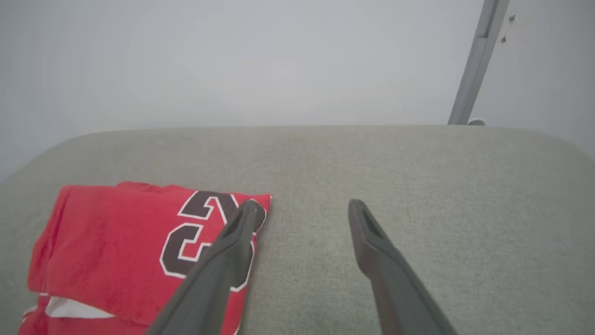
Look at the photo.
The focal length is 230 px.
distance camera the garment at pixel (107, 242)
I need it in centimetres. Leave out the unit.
20.6
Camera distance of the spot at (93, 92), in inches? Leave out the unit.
25.7
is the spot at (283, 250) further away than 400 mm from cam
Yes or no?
No.
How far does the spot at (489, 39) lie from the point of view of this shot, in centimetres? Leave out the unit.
44.0
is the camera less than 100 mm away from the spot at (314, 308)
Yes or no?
No.
